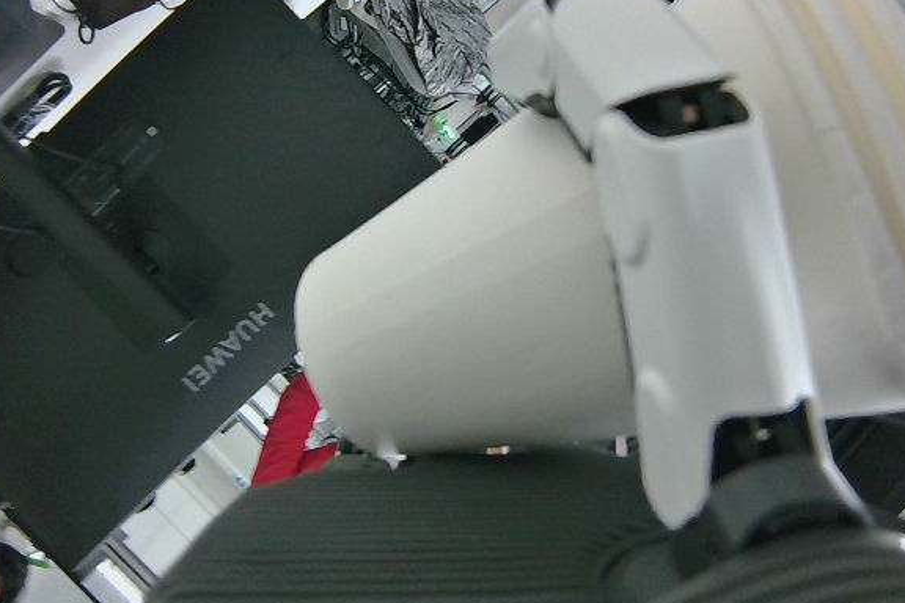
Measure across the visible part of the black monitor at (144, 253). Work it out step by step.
Real size: about 29.6 cm
Opposite edges: (43, 148), (265, 379)
Apparent size = sqrt((265 - 43)^2 + (379 - 148)^2) = 320 px
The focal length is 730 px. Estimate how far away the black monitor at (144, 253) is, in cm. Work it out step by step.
Distance = focal length * real size / apparent size = 730 * 29.6 / 320 = 67.5 cm
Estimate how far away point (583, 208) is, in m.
0.10
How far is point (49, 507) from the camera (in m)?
0.68
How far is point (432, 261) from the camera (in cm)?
11.3
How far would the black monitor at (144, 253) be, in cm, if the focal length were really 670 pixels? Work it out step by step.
Distance = focal length * real size / apparent size = 670 * 29.6 / 320 = 62.0 cm
